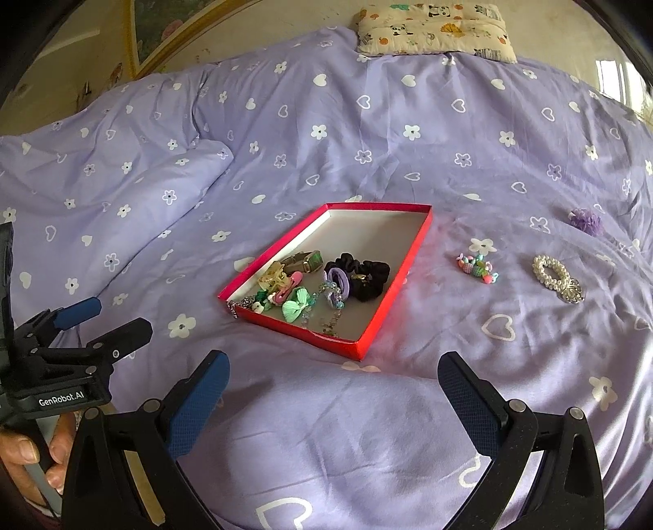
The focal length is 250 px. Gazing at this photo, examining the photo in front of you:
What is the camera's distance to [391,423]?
0.462ft

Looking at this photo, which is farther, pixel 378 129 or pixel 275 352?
pixel 378 129

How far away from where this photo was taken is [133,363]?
0.252m

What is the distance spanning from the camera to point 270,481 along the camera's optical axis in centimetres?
12.3

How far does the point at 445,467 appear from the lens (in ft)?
0.366

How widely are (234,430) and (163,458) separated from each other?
128mm

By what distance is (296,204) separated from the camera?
1.755ft

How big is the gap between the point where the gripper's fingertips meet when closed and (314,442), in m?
0.073

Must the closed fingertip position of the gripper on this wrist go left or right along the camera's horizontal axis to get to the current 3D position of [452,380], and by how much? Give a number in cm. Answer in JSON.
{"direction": "right", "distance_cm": 5.0}

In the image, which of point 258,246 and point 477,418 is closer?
point 477,418

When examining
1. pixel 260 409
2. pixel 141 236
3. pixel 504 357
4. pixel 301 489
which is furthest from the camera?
pixel 141 236

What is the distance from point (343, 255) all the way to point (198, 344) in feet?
0.674

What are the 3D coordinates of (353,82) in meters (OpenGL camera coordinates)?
(0.054, 0.495, -0.485)

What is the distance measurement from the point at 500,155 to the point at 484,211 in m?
0.235

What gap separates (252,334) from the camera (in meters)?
0.253

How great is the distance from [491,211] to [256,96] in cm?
70.3

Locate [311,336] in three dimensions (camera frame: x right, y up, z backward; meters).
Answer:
(-0.019, -0.052, -0.227)

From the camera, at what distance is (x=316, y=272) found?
345mm

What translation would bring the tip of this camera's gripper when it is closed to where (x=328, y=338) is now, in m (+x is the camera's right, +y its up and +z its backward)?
(-0.004, -0.015, -0.083)

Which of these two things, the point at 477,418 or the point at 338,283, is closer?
the point at 477,418

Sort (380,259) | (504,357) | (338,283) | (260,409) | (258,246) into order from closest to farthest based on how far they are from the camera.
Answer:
1. (260,409)
2. (504,357)
3. (338,283)
4. (380,259)
5. (258,246)

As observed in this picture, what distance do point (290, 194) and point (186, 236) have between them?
27.3 centimetres

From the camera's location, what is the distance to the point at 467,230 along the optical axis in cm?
34.3

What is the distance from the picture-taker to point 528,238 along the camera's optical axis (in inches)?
11.56

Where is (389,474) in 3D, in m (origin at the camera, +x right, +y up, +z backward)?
(0.036, -0.122, -0.119)

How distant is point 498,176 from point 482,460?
0.552m

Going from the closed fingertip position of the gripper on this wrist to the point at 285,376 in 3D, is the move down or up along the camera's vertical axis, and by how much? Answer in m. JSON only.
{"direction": "down", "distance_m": 0.035}
